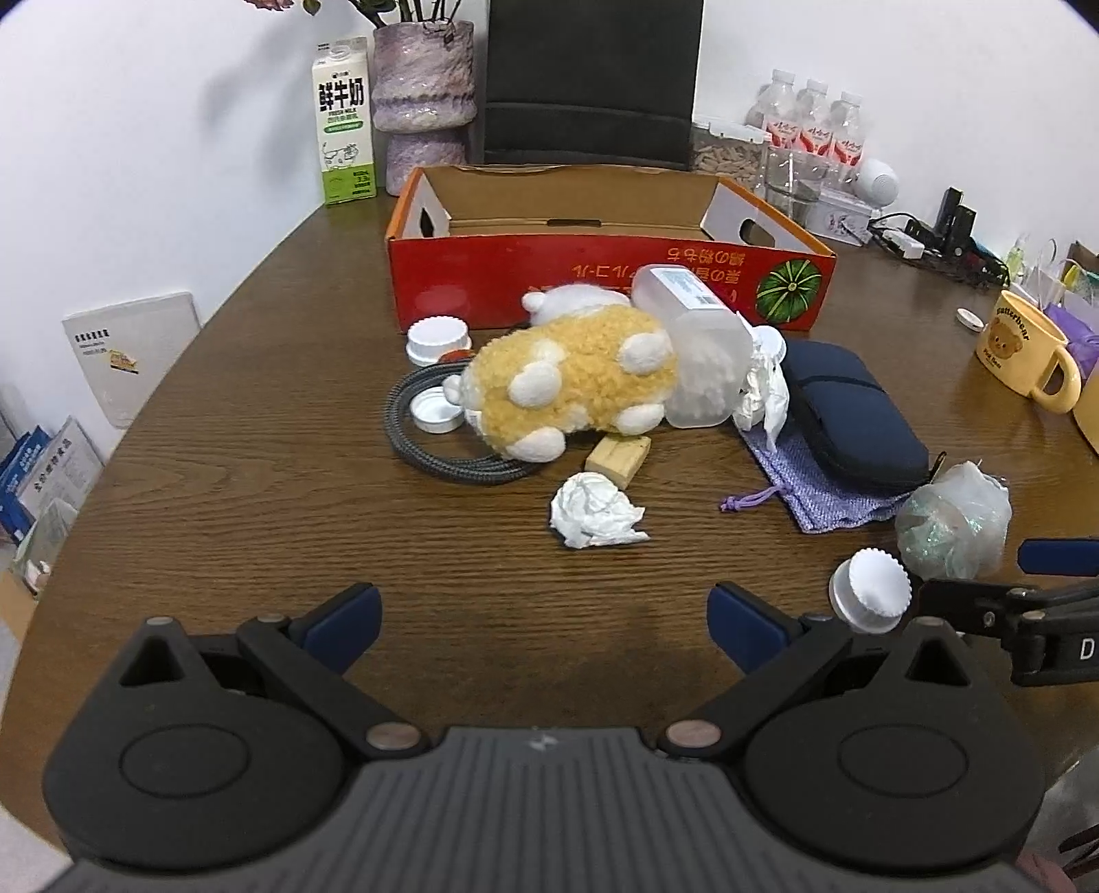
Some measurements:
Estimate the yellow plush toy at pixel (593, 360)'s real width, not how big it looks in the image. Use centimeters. 9.4 centimeters
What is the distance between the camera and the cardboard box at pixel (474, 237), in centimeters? 29.7 centimeters
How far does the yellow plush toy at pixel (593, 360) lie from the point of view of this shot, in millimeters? 225 millimeters
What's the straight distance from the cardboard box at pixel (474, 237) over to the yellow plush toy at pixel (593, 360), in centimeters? 13.5 centimeters
